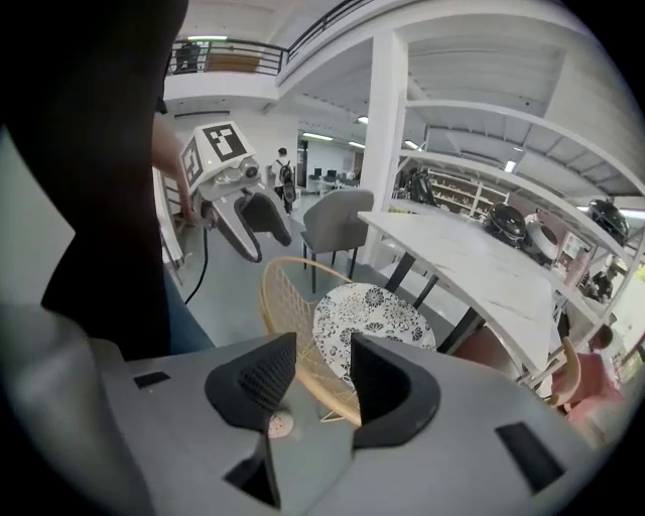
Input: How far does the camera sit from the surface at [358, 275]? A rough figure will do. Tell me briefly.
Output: The depth is 55 inches.
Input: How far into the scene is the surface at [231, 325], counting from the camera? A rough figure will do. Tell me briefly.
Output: Maybe 35 inches.
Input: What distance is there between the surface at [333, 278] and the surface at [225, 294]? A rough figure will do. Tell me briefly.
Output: ~37 inches
